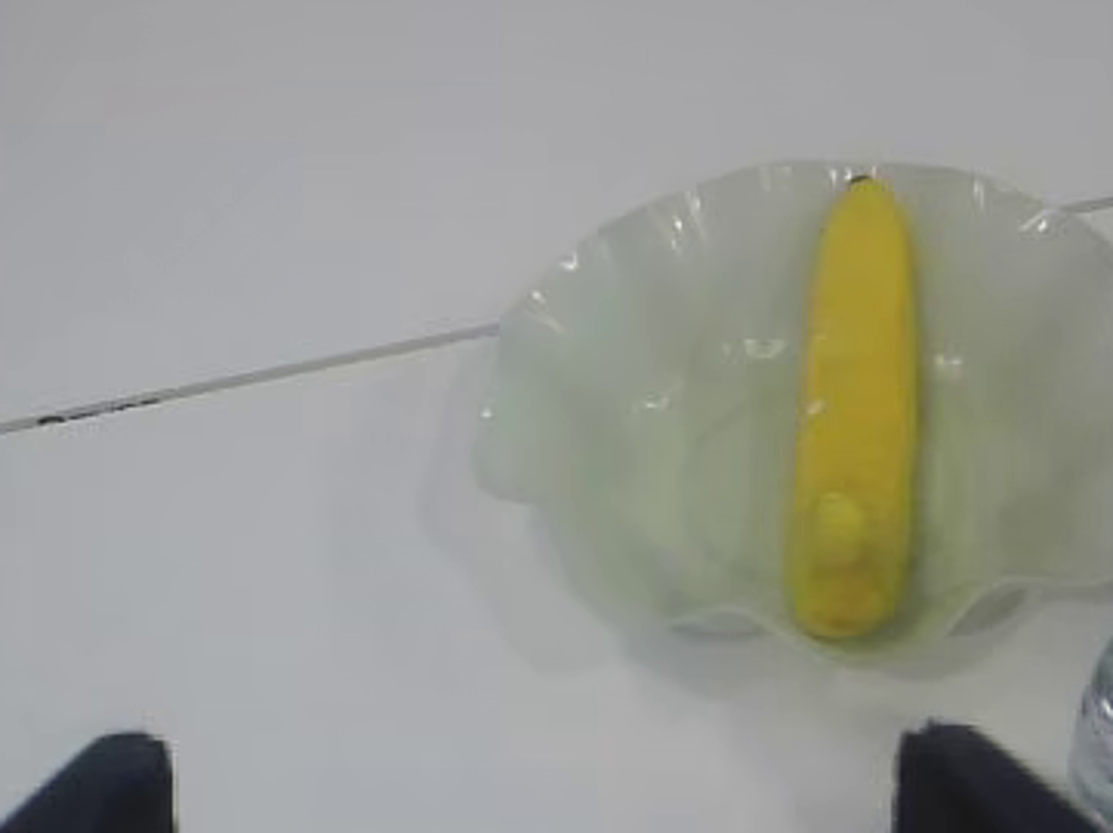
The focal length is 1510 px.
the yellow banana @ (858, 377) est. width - 1.4in
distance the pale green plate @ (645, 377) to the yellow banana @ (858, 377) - 3.3in
